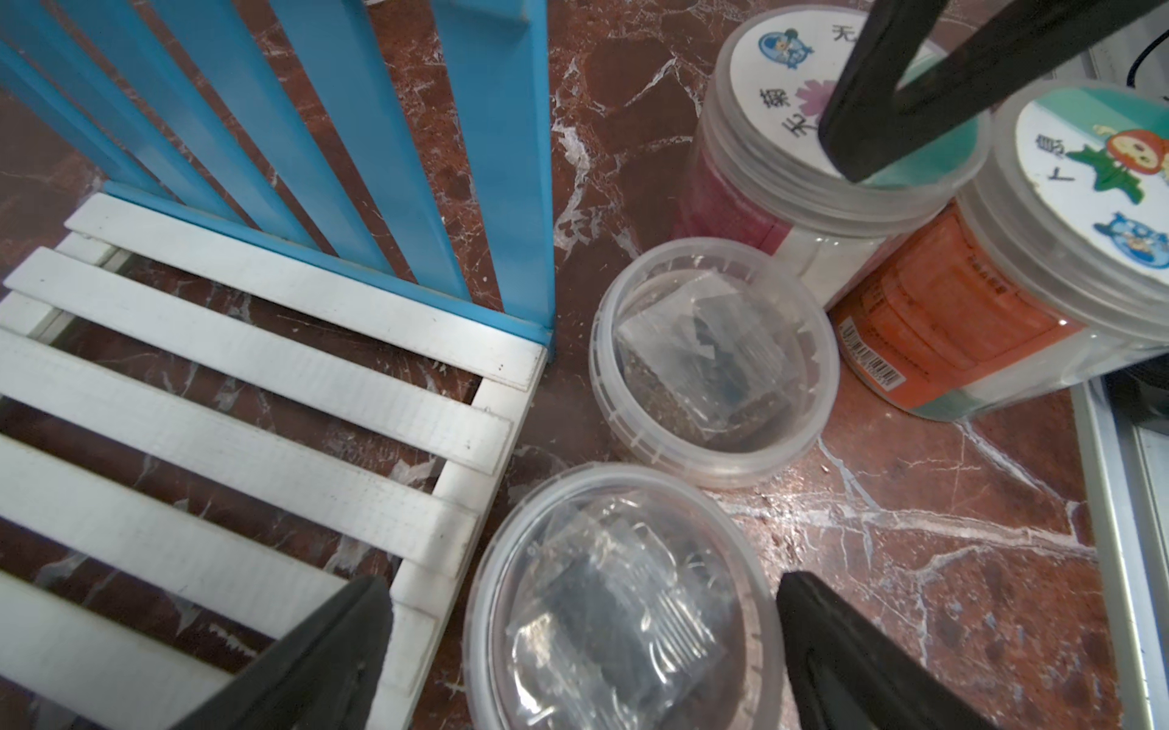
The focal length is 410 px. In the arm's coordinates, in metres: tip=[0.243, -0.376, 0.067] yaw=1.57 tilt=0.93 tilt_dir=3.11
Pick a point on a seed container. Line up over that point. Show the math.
Seed container: at (623, 606)
Going straight down, the gripper lands at: (582, 594)
Gap right in the image: about 0.009 m
Gap up in the image: about -0.002 m
Image right, in the arm's axes = (cos(yaw), sin(yaw)) = (cos(1.57), sin(1.57)) = (0.001, 1.000)
Image up, in the arm's axes = (-sin(yaw), cos(yaw)) = (-1.000, 0.001)
Move = gap right * image right + gap up * image up = 0.009 * (0.001, 1.000) + (-0.002) * (-1.000, 0.001) = (0.002, 0.009) m
Target = tip + move = (0.243, -0.376) + (0.002, 0.009) = (0.245, -0.367) m
Length of the move = sqrt(0.002^2 + 0.009^2) = 0.009 m
Lined up before moving (within 0.02 m)? 0.009 < 0.02, so yes
